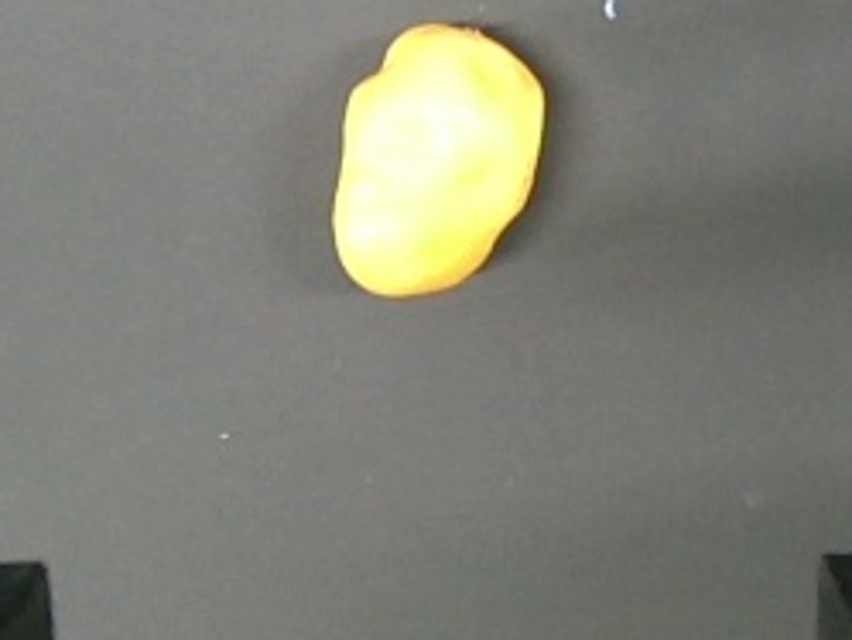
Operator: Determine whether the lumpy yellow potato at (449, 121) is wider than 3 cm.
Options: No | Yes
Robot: Yes
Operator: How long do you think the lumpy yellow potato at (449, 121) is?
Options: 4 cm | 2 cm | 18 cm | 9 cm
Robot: 9 cm
